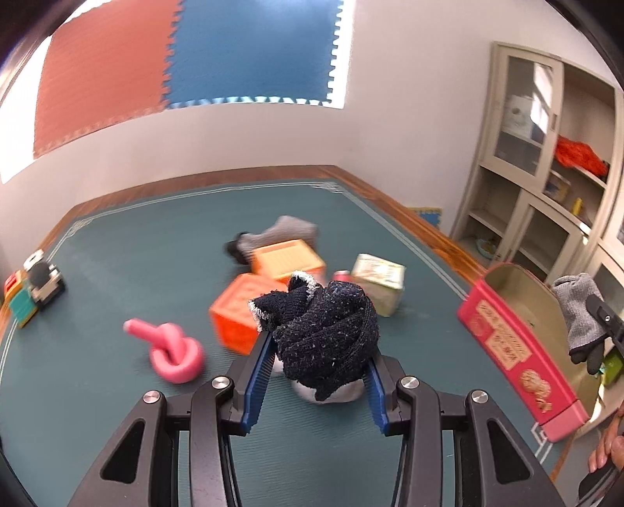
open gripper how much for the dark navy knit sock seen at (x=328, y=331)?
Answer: 5.0 centimetres
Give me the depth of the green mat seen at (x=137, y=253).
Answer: 30.4 centimetres
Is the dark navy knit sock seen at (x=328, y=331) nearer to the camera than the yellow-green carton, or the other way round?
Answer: The dark navy knit sock
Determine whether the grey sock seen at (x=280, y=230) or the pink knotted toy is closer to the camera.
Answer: The pink knotted toy
